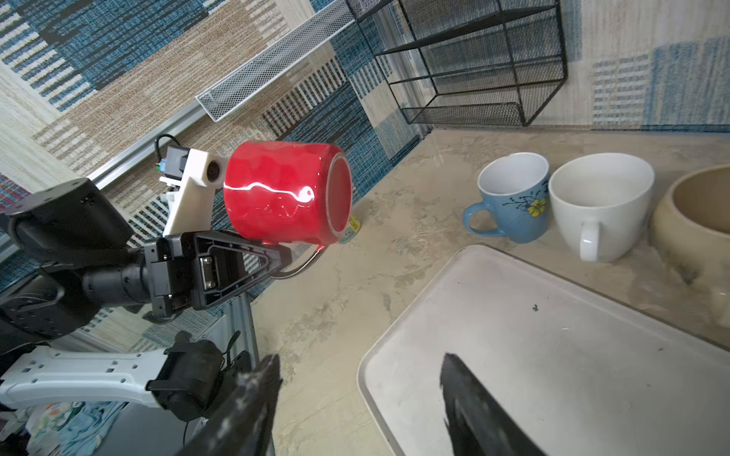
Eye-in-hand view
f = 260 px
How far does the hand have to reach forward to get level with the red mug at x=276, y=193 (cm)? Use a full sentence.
The red mug at x=276, y=193 lies ahead of the gripper tips, along the gripper axis, by 13.1 cm.
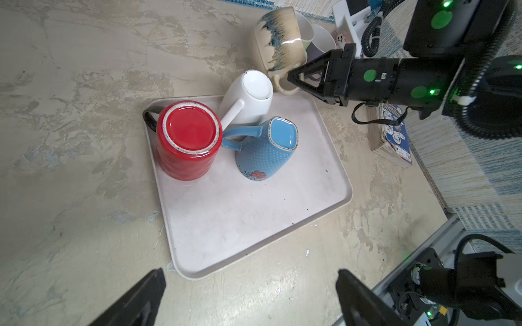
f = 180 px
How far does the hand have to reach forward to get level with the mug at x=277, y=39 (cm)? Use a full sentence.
The mug at x=277, y=39 lies ahead of the gripper tips, along the gripper axis, by 32.5 cm.
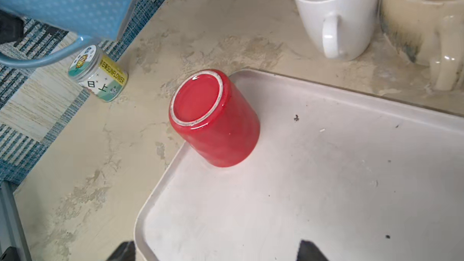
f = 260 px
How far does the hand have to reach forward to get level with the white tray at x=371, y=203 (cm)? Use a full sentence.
The white tray at x=371, y=203 lies ahead of the gripper tips, along the gripper axis, by 11.5 cm.
